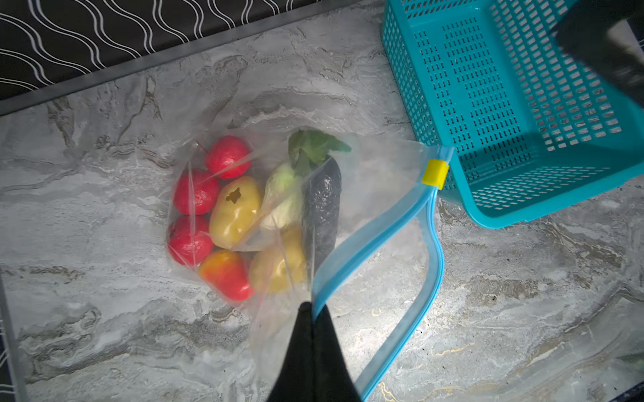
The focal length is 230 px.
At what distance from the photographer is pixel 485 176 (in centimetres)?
36.8

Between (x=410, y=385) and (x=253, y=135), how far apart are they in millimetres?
417

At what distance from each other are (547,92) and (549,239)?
0.218 metres

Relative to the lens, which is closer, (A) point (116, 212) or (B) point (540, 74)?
(A) point (116, 212)

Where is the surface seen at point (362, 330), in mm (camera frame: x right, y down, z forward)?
(68, 196, 330)

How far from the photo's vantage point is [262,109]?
360mm

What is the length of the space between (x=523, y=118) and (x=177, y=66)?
0.579 m

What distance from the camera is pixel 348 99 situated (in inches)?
14.63

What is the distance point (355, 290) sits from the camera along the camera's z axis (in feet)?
1.102

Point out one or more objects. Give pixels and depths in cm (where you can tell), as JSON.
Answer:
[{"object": "green leaf", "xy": [314, 146]}, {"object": "zip-top bag", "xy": [376, 163]}, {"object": "yellow potato", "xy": [235, 205], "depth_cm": 28.2}, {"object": "pale radish", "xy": [284, 195]}, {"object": "dark cucumber", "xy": [322, 208]}, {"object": "yellow slider", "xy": [435, 173], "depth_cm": 12.7}]

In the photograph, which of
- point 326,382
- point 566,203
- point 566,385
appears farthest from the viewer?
point 566,385

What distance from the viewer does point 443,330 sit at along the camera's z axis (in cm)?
33.7

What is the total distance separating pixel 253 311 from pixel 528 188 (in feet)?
1.336

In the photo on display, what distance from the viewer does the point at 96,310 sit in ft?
1.020

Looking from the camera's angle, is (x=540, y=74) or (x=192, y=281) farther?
(x=540, y=74)

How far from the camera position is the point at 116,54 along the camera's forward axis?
36.3 centimetres

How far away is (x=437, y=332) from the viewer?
1.102ft

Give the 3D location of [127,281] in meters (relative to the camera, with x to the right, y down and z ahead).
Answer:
(-0.267, 0.124, 0.318)
